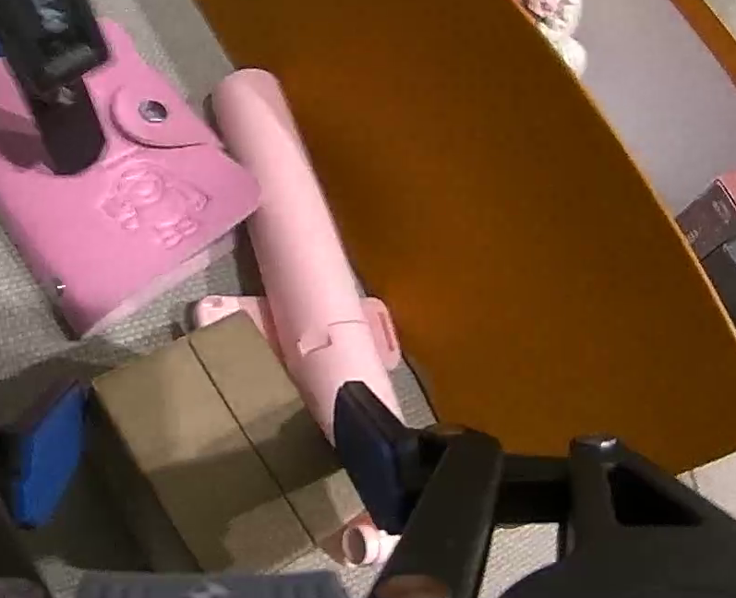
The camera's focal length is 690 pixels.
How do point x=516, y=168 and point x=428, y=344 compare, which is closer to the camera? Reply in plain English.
Measured from the camera, the closer of point x=516, y=168 and point x=428, y=344 is point x=516, y=168.
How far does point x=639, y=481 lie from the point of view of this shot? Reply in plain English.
The z-distance from the camera to point x=639, y=481 is 0.086 m.
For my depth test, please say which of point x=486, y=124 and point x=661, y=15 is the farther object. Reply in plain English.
Given point x=486, y=124 and point x=661, y=15, the farther one from the lens is point x=661, y=15.
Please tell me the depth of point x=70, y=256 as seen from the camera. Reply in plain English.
From the lens, point x=70, y=256 is about 0.190 m away.
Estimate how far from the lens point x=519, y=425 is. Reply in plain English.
Judging by eye, point x=519, y=425 is 0.223 m from the camera.
